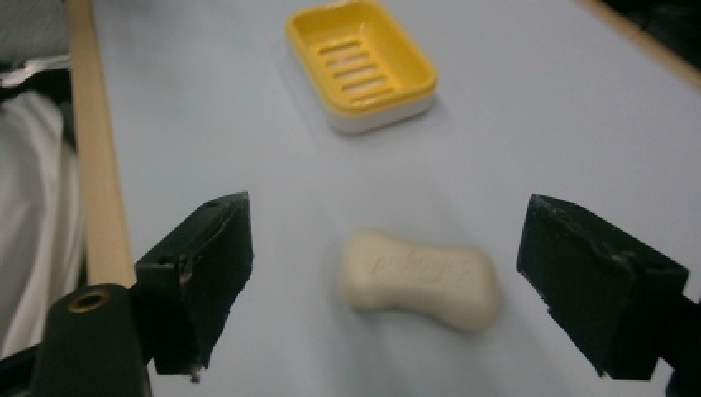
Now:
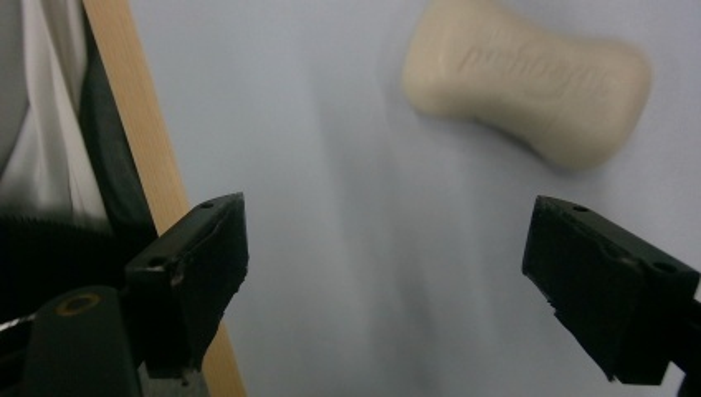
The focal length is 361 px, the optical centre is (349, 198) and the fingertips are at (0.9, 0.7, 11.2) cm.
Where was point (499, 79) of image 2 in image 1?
[400, 274]
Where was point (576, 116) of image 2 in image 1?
[456, 290]
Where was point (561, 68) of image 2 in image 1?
[436, 263]
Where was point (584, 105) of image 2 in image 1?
[458, 282]
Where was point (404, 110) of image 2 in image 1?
[344, 311]
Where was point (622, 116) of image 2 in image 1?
[484, 285]
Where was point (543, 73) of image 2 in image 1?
[426, 267]
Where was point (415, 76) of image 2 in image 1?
[346, 281]
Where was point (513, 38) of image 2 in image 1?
[402, 250]
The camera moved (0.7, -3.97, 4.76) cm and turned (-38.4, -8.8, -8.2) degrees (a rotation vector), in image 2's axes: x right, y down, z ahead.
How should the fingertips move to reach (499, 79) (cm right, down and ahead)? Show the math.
Match in image 1: (400, 274)
Lens distortion: small
With the camera's turn undone = (400, 274) rotated by (38.4, 8.8, 8.2) degrees = (474, 29)
Disparity in y = 29 - 79 = -50 px
Pixels from centre = 29 - 198 = -169 px
Depth = (focal length · move down - pixels from centre · move ahead) / disparity = (361 · (-3.97) - (-169) · 4.76) / (-50) = (-1433.17 - (-804.44)) / (-50) = -628.73 / (-50) = 12.6 cm
Right of the camera = (x - centre x) · depth / focal length = (499 - 349) · 12.6 / 361 = 5.2 cm
Down from the camera = (y - centre y) · depth / focal length = (79 - 198) · 12.6 / 361 = -4.2 cm
From the fingertips = (right, down, depth) - fingertips = (5.2, -4.2, 12.6) - (0.9, 0.7, 11.2) = (4.3, -4.9, 1.4) cm
Would closing now pinch that exact spot? no
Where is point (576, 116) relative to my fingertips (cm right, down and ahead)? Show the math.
Match in image 1: (456, 290)
Lens distortion: small
With the camera's turn undone = (456, 290) rotated by (38.4, 8.8, 8.2) degrees = (531, 56)
Disparity in y = 56 - 116 = -60 px
Pixels from centre = 56 - 198 = -142 px
Depth = (focal length · move down - pixels from centre · move ahead) / disparity = (361 · (-3.97) - (-142) · 4.76) / (-60) = (-1433.17 - (-675.92)) / (-60) = -757.25 / (-60) = 12.6 cm
Right of the camera = (x - centre x) · depth / focal length = (576 - 349) · 12.6 / 361 = 7.9 cm
Down from the camera = (y - centre y) · depth / focal length = (116 - 198) · 12.6 / 361 = -2.9 cm
From the fingertips = (right, down, depth) - fingertips = (7.9, -2.9, 12.6) - (0.9, 0.7, 11.2) = (7.0, -3.6, 1.4) cm
Would closing now pinch that exact spot? no
